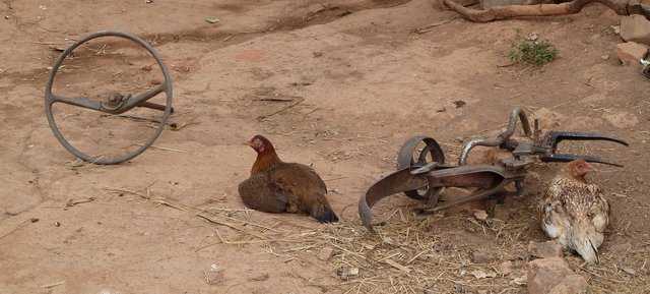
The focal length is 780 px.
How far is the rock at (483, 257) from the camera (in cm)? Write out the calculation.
Opposite edges: (470, 257), (495, 255)
Physical size ≈ 12.9 cm
Size in pixels = √((495 − 470)² + (257 − 255)²) = 25 px
Distance = focal length × physical size / size in pixels = 780 × 12.9 / 25 = 402.5 cm
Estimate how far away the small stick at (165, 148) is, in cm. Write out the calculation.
Opposite edges: (150, 146), (185, 151)
Physical size ≈ 25.1 cm
Size in pixels = √((185 − 150)² + (151 − 146)²) = 35 px
Distance = focal length × physical size / size in pixels = 780 × 25.1 / 35 = 559.4 cm
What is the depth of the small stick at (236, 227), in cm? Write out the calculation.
Opposite edges: (195, 214), (268, 239)
Physical size ≈ 42.1 cm
Size in pixels = √((268 − 195)² + (239 − 214)²) = 77 px
Distance = focal length × physical size / size in pixels = 780 × 42.1 / 77 = 426.5 cm
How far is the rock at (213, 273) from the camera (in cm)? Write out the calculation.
Opposite edges: (214, 263), (214, 284)
Physical size ≈ 10.4 cm
Size in pixels = 284 − 263 = 21 px
Distance = focal length × physical size / size in pixels = 780 × 10.4 / 21 = 386.3 cm
